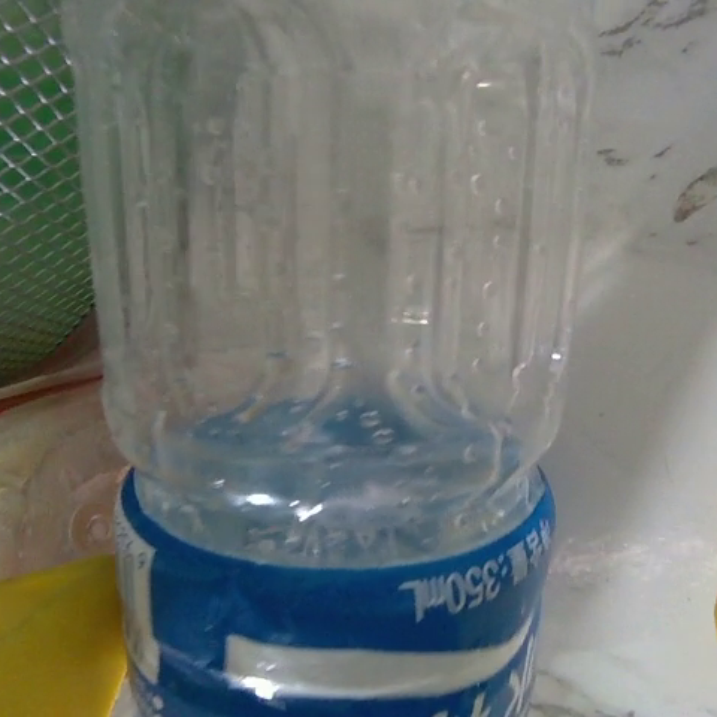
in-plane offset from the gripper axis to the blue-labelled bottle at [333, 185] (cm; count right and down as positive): [-1.9, -5.5]
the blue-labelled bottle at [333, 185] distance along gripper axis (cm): 4.8
